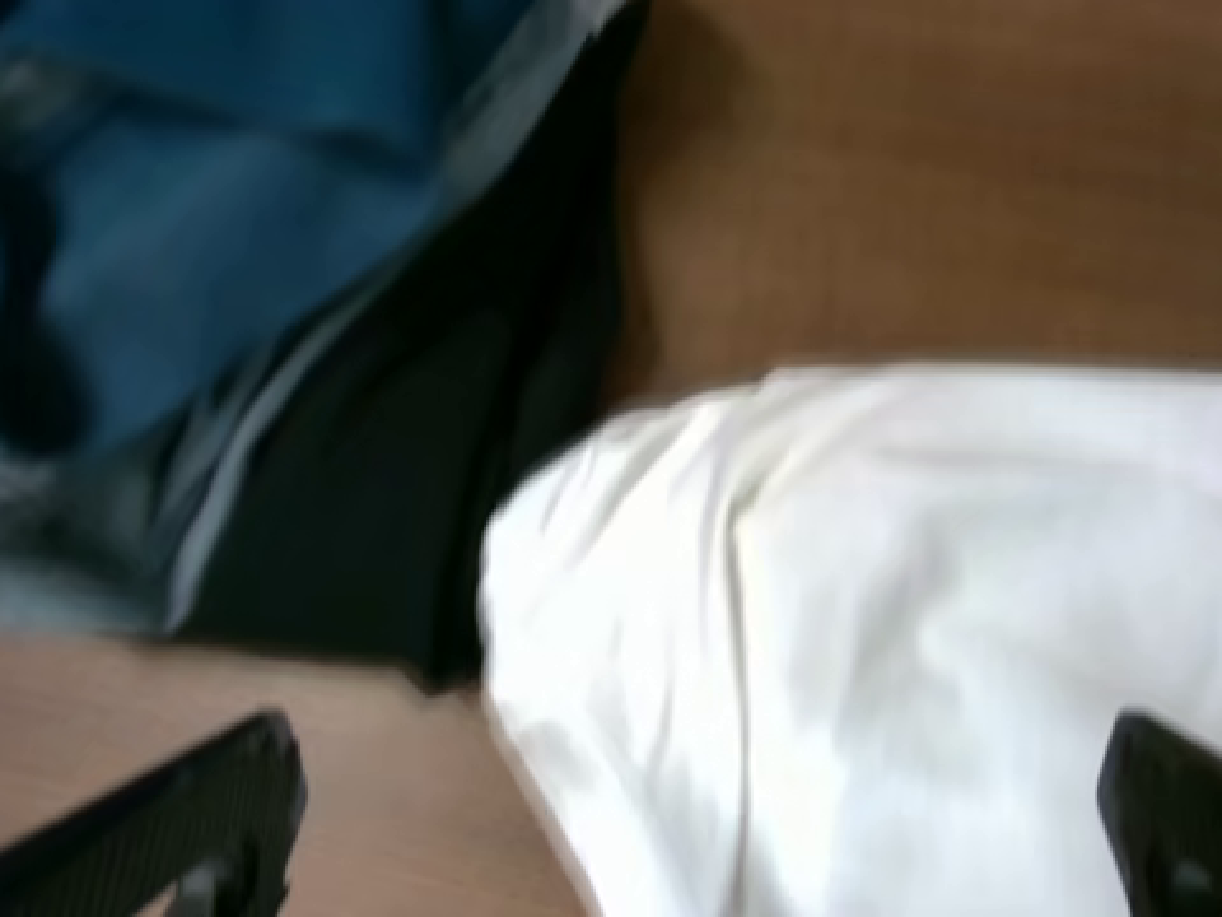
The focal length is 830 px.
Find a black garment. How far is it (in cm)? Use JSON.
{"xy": [449, 393], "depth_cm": 21.6}
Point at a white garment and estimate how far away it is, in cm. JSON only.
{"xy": [851, 576], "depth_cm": 22.9}
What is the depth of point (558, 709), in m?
0.22
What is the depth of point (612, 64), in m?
0.26
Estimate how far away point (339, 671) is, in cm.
23.3
